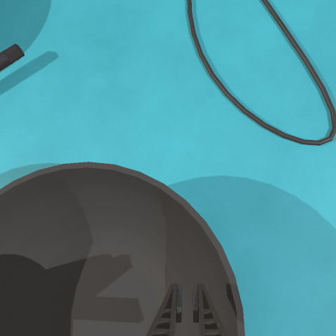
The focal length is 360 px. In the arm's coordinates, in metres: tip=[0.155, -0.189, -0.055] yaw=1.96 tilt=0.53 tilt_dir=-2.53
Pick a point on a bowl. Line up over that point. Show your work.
Bowl: pixel (76, 259)
Spot straight below the gripper: (197, 285)
Offset right in the image ≈ -0.075 m
Offset up in the image ≈ 0.012 m
Image right, in the arm's axes = (cos(yaw), sin(yaw)) = (cos(1.96), sin(1.96)) = (-0.379, 0.925)
Image up, in the arm's axes = (-sin(yaw), cos(yaw)) = (-0.925, -0.379)
Move = offset right × image right + offset up × image up = -0.075 × (-0.379, 0.925) + 0.012 × (-0.925, -0.379) = (0.017, -0.074) m
Goal = tip + move = (0.155, -0.189) + (0.017, -0.074) = (0.172, -0.263) m
Distance to move = √(0.017² + (-0.074)²) = 0.076 m
Lined up already (within 0.02 m)? 0.076 ≥ 0.02, so no
